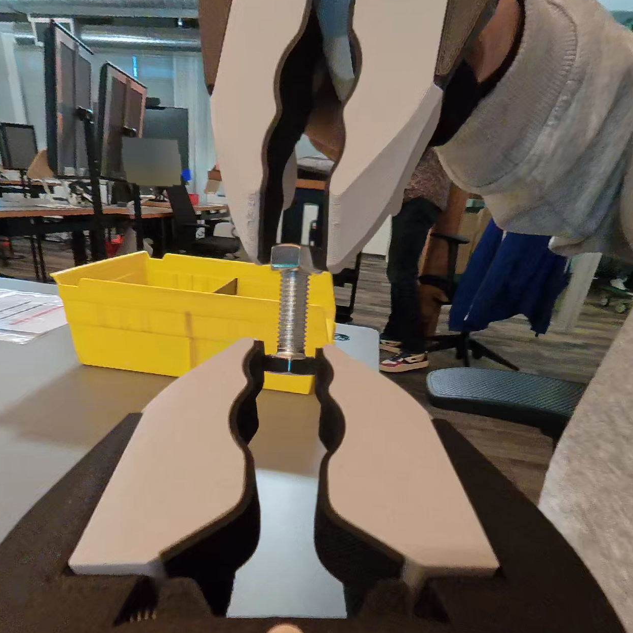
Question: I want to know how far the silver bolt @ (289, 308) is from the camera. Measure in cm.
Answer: The silver bolt @ (289, 308) sits about 13cm away.

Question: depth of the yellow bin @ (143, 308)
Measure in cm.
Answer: Estimated at 41cm.

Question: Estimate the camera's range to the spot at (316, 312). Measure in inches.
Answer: 16in from the camera.

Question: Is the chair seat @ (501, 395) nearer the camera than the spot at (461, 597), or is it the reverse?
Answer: It looks like the spot at (461, 597) is nearer.

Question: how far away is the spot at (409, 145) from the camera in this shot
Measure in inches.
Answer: The depth is 5in.

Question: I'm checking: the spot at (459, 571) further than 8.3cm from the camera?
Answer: No

